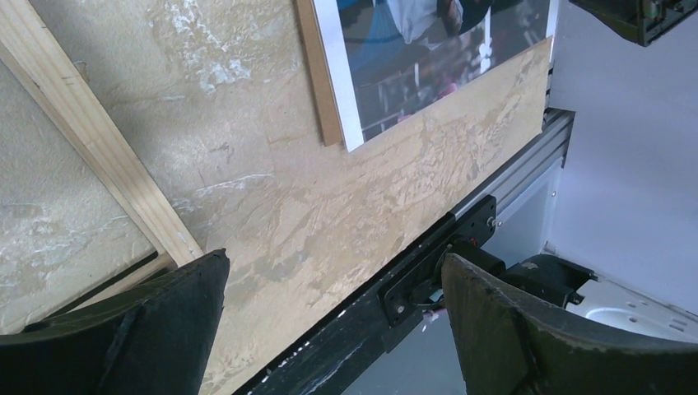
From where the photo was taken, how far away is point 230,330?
26.2cm

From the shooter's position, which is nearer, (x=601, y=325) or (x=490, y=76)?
(x=601, y=325)

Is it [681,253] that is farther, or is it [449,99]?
[681,253]

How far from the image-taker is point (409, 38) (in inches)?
10.25

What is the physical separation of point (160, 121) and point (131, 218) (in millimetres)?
53

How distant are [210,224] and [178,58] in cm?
9.7

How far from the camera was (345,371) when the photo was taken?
38.6 cm

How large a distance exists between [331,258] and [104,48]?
0.687 ft

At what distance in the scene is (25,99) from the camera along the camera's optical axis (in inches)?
5.75

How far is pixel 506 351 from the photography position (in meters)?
0.086

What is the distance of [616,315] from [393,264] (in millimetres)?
200

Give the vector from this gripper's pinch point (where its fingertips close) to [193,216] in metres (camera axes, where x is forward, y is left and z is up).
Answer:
(0.063, 0.088, 0.015)

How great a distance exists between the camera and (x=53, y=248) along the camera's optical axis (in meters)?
0.171

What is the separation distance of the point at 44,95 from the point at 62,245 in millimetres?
74

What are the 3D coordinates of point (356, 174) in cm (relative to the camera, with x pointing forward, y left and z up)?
(28.5, -0.2, 2.1)

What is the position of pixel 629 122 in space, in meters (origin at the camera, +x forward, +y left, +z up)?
(0.465, -0.366, 0.105)

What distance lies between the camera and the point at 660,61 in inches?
15.96

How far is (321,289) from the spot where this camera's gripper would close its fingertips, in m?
0.172

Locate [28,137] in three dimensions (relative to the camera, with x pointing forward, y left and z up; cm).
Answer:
(15.0, 14.0, 2.7)

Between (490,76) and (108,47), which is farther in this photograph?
(490,76)

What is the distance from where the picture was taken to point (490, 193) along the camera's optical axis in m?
0.449

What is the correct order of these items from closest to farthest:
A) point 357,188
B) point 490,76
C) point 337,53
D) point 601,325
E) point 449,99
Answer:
1. point 601,325
2. point 337,53
3. point 357,188
4. point 449,99
5. point 490,76

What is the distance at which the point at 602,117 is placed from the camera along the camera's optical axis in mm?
489

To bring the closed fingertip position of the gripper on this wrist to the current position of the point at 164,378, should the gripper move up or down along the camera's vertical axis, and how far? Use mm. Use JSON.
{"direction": "down", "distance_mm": 24}

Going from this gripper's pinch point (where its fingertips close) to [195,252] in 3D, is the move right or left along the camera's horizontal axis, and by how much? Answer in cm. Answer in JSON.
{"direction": "left", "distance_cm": 8.2}

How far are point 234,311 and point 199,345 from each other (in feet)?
0.492

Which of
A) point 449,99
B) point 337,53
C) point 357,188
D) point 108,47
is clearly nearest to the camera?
point 108,47
